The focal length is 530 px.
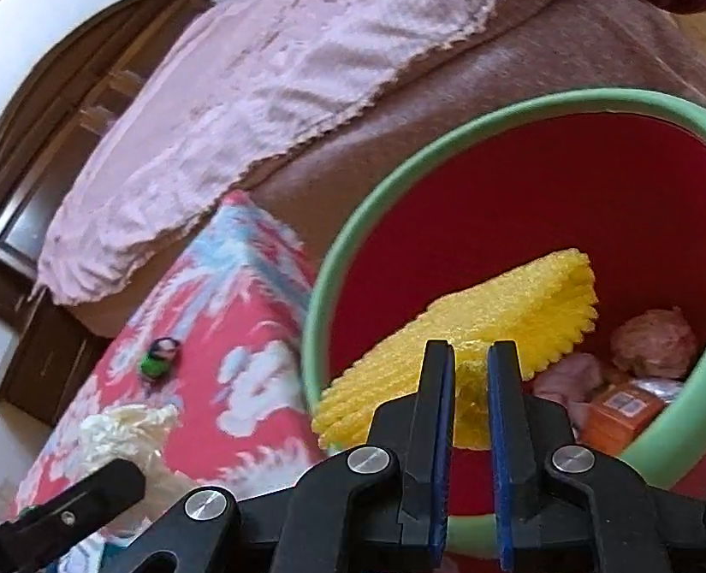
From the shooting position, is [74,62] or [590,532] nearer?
[590,532]

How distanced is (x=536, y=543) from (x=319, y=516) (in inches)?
1.24

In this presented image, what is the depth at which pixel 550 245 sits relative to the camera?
1.120ft

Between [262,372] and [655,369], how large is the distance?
28.7 centimetres

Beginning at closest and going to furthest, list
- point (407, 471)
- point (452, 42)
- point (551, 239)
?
1. point (407, 471)
2. point (551, 239)
3. point (452, 42)

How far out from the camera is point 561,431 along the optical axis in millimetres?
89

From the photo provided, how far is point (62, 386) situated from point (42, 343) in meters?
0.159

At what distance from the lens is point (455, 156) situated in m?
0.311

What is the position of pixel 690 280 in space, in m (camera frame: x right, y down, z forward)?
(0.232, 0.001, 0.315)

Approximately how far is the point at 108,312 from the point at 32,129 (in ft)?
3.543

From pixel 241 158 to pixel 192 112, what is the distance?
0.684m

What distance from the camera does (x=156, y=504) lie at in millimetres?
185

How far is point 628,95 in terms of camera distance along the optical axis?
0.228 m

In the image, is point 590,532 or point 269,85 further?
point 269,85

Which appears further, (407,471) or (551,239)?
(551,239)

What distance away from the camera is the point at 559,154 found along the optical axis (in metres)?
0.289

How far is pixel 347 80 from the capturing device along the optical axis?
0.660 meters

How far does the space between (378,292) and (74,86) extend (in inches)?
93.82

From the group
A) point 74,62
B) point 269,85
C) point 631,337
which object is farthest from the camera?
point 74,62

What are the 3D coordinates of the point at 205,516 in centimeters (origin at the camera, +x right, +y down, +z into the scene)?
(-2.4, 3.6, 7.5)

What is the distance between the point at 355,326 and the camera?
1.029ft

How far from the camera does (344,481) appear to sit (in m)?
0.080

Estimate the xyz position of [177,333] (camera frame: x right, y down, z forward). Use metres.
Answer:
(-0.140, 0.040, 0.404)
